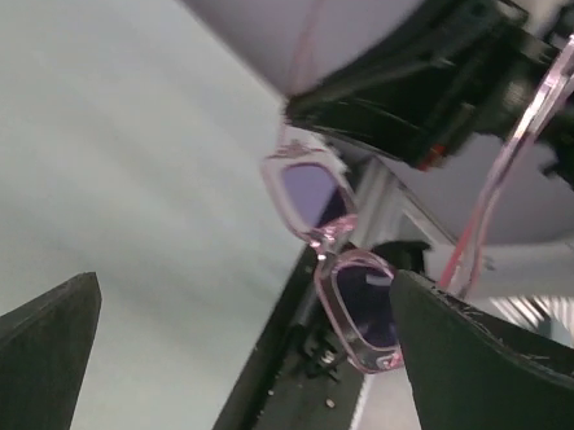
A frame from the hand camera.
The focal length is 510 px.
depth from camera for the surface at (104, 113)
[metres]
0.584 metres

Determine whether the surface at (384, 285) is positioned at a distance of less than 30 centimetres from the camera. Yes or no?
yes

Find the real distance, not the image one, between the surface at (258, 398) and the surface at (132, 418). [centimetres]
15.0 centimetres

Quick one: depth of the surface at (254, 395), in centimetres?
56.3 centimetres

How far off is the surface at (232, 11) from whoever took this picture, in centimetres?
81.5 centimetres

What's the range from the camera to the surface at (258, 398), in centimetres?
56.4 centimetres

